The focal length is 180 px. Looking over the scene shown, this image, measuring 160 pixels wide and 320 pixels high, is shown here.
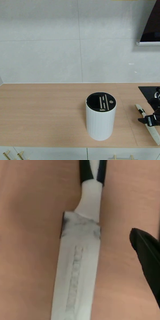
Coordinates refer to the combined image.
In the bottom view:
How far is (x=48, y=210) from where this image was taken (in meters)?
0.21

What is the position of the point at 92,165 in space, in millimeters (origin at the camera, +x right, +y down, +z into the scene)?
(14, -89, 211)

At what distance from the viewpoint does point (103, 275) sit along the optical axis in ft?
0.69

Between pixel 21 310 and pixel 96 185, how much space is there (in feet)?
0.54

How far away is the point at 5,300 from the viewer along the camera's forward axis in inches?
7.30

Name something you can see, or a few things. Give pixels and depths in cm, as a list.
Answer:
- knife [81, 269]: 19.2 cm

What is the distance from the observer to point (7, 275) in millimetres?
190

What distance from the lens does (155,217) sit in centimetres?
23.3

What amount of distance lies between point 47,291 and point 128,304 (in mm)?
93

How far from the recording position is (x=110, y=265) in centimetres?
21.3

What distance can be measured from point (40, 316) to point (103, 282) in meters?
0.08

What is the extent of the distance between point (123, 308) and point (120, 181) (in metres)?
0.15

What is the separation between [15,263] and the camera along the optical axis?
19.4cm

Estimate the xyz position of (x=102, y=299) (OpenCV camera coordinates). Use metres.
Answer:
(0.025, 0.067, 0.204)

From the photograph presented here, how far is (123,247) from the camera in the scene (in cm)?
21.9
